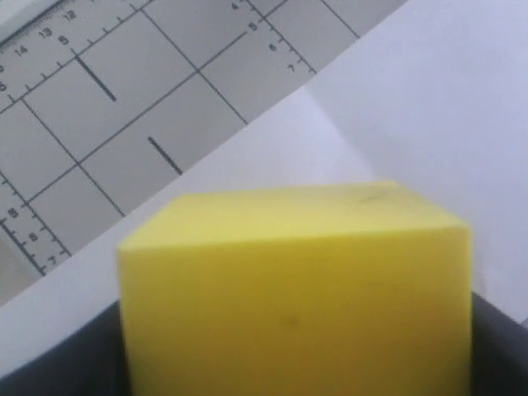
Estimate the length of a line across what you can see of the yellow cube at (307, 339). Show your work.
Physical size: about 6.5 cm
Edge pixels: (124, 339), (470, 339)
Apparent size = 470 - 124 = 346 px
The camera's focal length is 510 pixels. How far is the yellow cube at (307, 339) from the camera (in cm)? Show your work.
Distance = focal length * physical size / apparent size = 510 * 6.5 / 346 = 9.6 cm
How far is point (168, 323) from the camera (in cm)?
9.3
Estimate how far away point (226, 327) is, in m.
0.093
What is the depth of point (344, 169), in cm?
17.4
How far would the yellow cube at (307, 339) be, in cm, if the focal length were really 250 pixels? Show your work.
Distance = focal length * physical size / apparent size = 250 * 6.5 / 346 = 4.7 cm
